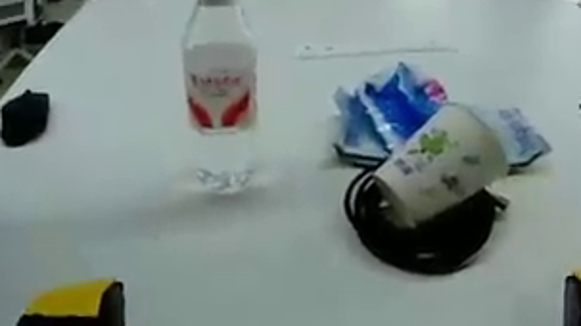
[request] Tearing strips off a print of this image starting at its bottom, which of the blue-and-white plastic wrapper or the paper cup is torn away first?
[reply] the paper cup
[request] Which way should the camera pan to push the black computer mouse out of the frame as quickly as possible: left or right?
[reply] right
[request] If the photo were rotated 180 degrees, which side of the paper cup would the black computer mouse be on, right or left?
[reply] right
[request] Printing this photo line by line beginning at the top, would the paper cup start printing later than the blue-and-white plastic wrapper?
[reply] yes
